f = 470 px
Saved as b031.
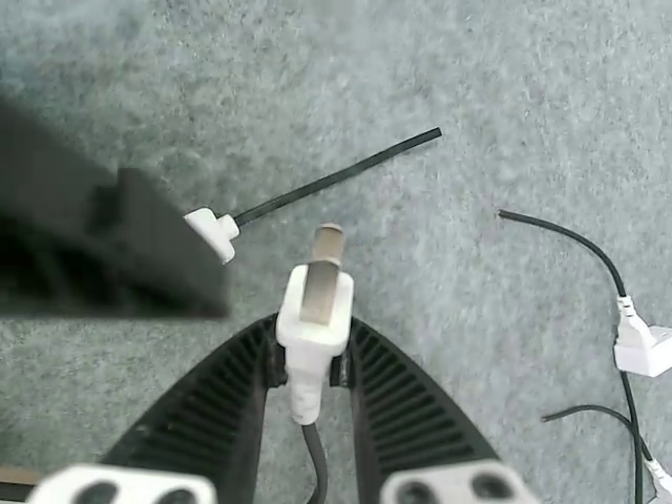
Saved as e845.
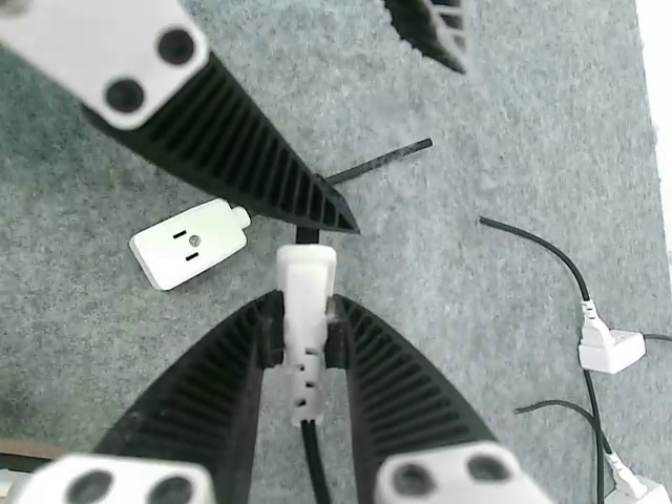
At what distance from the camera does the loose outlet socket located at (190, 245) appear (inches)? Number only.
9
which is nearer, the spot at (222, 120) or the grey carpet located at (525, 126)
spot at (222, 120)
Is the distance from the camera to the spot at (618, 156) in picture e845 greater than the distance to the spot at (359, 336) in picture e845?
Yes
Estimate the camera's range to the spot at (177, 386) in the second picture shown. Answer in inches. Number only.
4
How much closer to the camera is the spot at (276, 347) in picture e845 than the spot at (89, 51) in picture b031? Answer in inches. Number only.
4
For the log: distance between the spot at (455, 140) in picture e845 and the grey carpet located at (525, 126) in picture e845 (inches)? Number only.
3
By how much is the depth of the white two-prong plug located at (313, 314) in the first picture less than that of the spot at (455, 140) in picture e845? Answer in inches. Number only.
9
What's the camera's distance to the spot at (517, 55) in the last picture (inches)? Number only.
15
